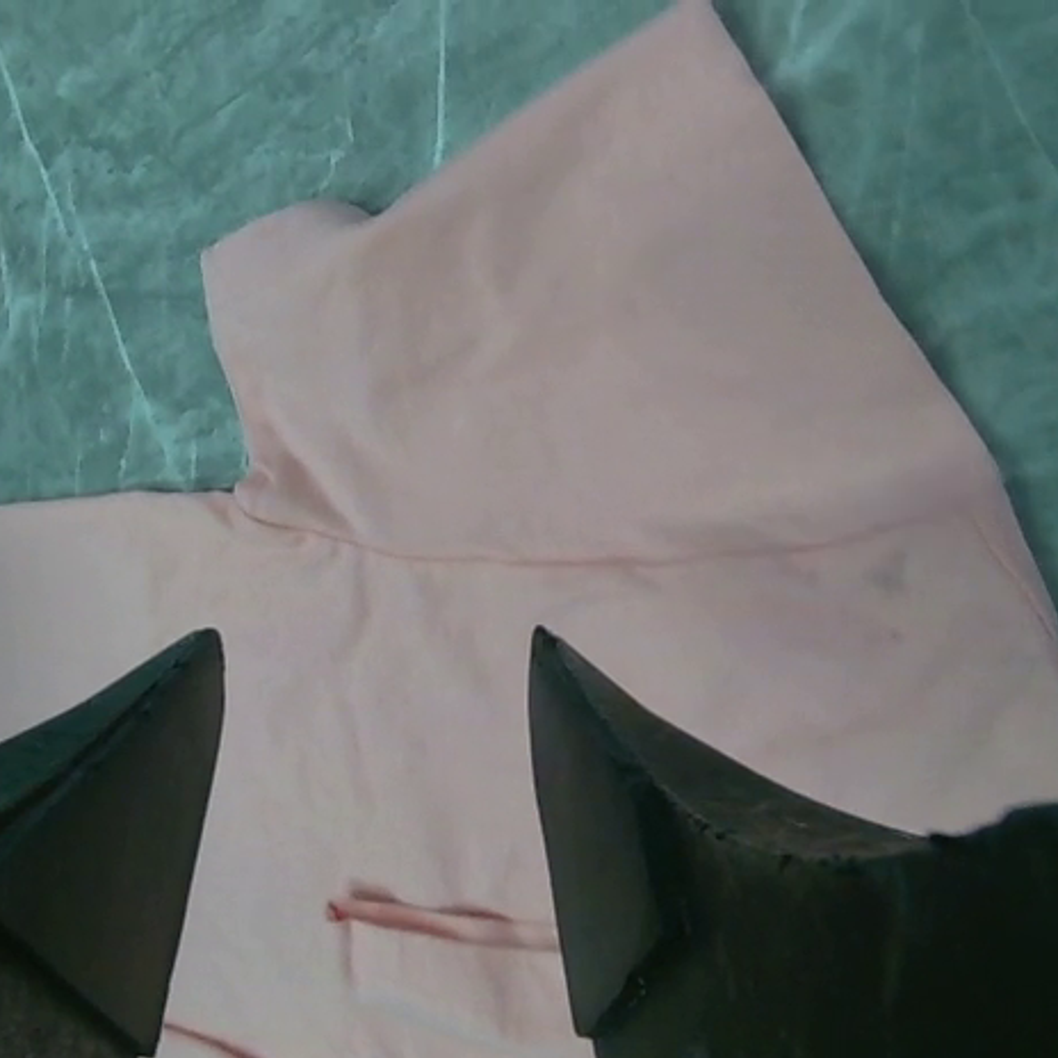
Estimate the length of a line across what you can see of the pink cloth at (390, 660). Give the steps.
True size ≈ 25.3 cm
Opposite edges: (210, 314), (564, 995)
Size in the image = √((564 − 210)² + (995 − 314)²) = 768 px
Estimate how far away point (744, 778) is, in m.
0.086
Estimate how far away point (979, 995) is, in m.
0.037
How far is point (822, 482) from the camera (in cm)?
22.9
